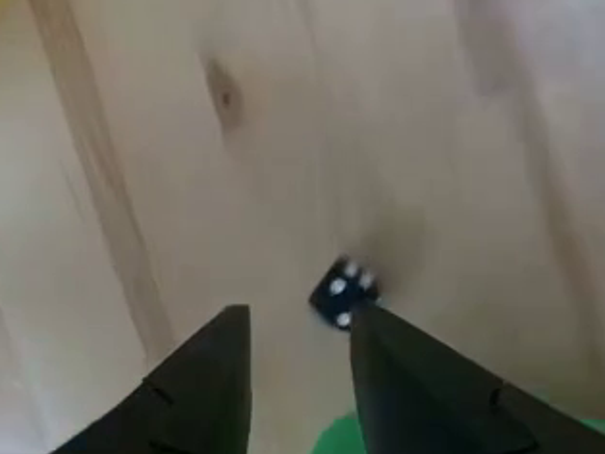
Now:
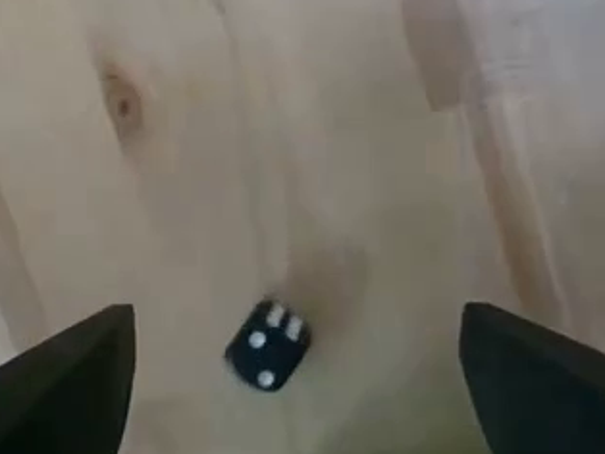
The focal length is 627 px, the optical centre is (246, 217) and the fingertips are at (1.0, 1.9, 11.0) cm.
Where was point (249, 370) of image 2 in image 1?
[330, 312]
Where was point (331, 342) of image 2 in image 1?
[398, 291]
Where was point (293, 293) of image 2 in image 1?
[365, 251]
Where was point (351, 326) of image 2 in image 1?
[414, 277]
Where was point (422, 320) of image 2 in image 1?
[473, 273]
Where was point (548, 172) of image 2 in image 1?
[575, 149]
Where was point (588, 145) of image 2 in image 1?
out of view
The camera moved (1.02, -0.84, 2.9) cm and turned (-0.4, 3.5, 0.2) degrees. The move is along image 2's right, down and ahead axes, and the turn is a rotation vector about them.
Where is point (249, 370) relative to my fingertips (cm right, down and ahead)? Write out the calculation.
Same point in image 1: (330, 312)
Lens distortion: small
Without the rotation = (330, 312) rotated by (0.4, -3.5, -0.2) degrees = (292, 307)
Parallax in y = 307 - 370 = -63 px
Pixels from centre = 307 - 217 = 90 px
Depth = (focal length · move down - pixels from centre · move ahead) / parallax = (627 · (-0.84) - 90 · 2.9) / (-63) = (-526.68 - 261) / (-63) = -787.68 / (-63) = 12.5 cm
Right of the camera = (x - centre x) · depth / focal length = (249 - 246) · 12.5 / 627 = 0.1 cm
Down from the camera = (y - centre y) · depth / focal length = (370 - 217) · 12.5 / 627 = 3.1 cm
Offset = (right, down, depth) - fingertips = (0.1, 3.1, 12.5) - (1.0, 1.9, 11.0) = (-0.9, 1.2, 1.5) cm
Would closing now pinch that exact spot? maybe
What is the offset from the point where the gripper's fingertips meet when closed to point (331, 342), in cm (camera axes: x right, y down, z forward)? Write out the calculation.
Same point in image 1: (398, 291)
Lens distortion: small
Without the rotation = (398, 291) rotated by (0.4, -3.5, -0.2) degrees = (358, 285)
Parallax in y = 285 - 342 = -57 px
Pixels from centre = 285 - 217 = 68 px
Depth = (focal length · move down - pixels from centre · move ahead) / parallax = (627 · (-0.84) - 68 · 2.9) / (-57) = (-526.68 - 197.2) / (-57) = -723.88 / (-57) = 12.7 cm
Right of the camera = (x - centre x) · depth / focal length = (331 - 246) · 12.7 / 627 = 1.7 cm
Down from the camera = (y - centre y) · depth / focal length = (342 - 217) · 12.7 / 627 = 2.5 cm
Offset = (right, down, depth) - fingertips = (1.7, 2.5, 12.7) - (1.0, 1.9, 11.0) = (0.7, 0.6, 1.7) cm
Would closing now pinch that exact spot? maybe
